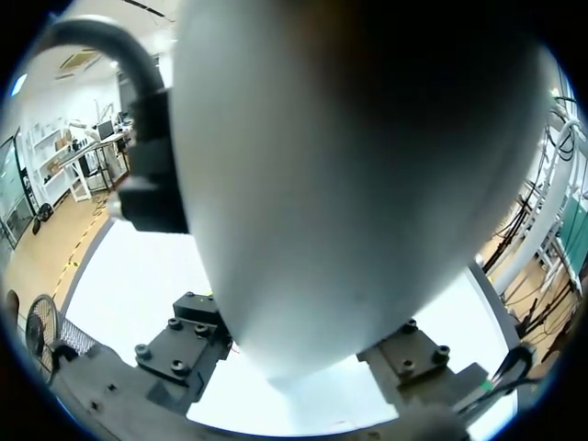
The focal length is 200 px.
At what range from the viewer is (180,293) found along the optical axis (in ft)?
0.555

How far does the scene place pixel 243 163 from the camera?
3.3cm

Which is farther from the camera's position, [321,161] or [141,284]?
[141,284]

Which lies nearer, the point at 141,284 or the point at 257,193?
the point at 257,193

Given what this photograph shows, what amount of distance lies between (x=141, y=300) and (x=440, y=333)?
12.80 inches

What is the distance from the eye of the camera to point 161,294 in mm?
164

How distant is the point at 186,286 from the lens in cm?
17.8

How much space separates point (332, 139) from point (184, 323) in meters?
0.083

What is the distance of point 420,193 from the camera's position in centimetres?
3.6

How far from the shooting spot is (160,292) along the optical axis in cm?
16.5

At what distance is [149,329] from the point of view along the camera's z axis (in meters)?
0.128

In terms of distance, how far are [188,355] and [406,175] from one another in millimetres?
79

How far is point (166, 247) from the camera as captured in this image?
219 mm

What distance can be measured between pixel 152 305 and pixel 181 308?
147mm

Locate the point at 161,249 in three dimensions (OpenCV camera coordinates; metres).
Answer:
(-0.177, 0.048, 0.215)

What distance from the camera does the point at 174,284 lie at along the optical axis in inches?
6.98

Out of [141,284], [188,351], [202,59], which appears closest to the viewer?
[202,59]

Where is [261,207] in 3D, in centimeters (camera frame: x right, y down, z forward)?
(-0.6, -0.1, 3.7)

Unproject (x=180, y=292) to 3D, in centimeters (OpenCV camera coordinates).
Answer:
(-12.0, 8.4, 17.0)

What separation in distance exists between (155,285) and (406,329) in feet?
0.772

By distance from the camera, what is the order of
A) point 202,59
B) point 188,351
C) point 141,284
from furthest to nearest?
point 141,284
point 188,351
point 202,59
